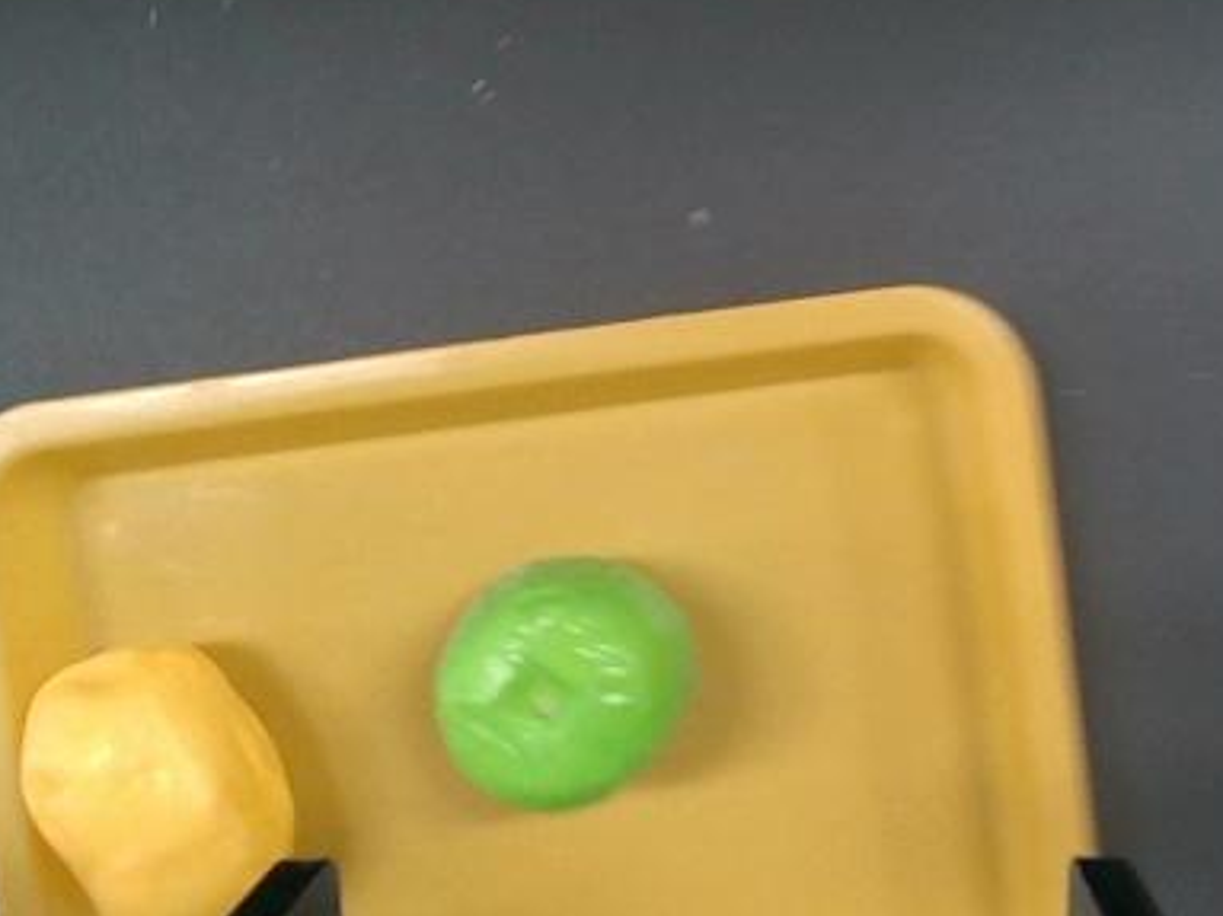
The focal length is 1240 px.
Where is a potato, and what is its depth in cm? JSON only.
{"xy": [151, 796], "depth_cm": 34.4}
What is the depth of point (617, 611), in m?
0.344
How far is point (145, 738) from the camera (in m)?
0.344
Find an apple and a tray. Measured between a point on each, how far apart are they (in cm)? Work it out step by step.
Apple: at (566, 684), depth ≈ 33.4 cm
Tray: at (943, 655), depth ≈ 39.9 cm
Offset in the image plane ≈ 11.1 cm
Depth offset = 39.9 − 33.4 = 6.5 cm
Straight-line distance = √(offset in the image plane² + depth offset²) = √(11.1² + 6.5²) = 12.9 cm
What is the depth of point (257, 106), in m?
0.384
